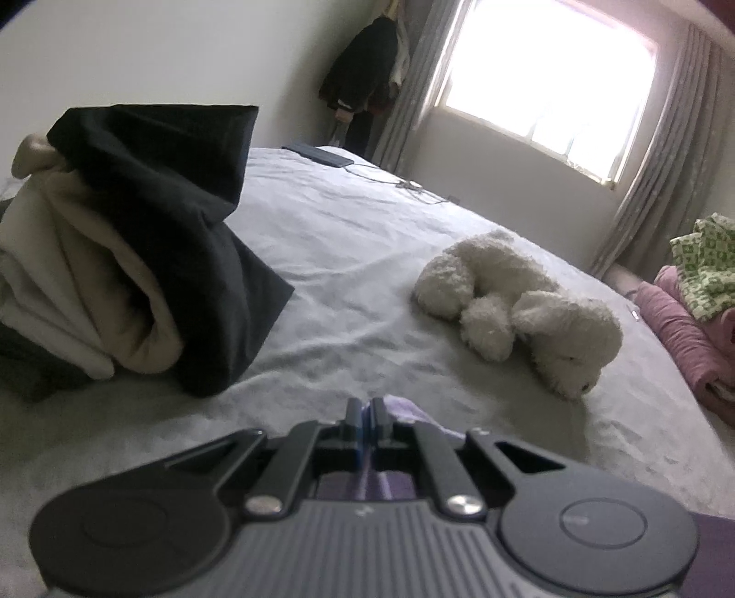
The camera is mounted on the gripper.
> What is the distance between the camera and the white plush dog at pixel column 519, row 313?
approx. 358 millimetres
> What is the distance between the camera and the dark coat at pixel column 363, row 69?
approx. 1719 millimetres
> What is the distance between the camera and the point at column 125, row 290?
approx. 189 millimetres
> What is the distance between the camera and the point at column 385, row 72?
approx. 1745 millimetres
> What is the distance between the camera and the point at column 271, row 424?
approx. 210 millimetres
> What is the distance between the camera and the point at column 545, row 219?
approx. 1968 millimetres
